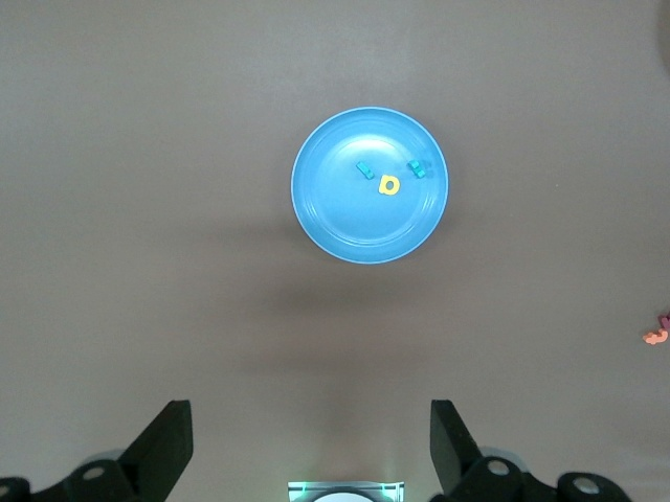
depth of the spot at [516, 179]
Answer: Approx. 53.0 centimeters
the depth at the blue plate at pixel [341, 220]?
Answer: Approx. 54.1 centimeters
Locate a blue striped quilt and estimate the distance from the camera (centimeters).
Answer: I can't tell, because I don't see any blue striped quilt.
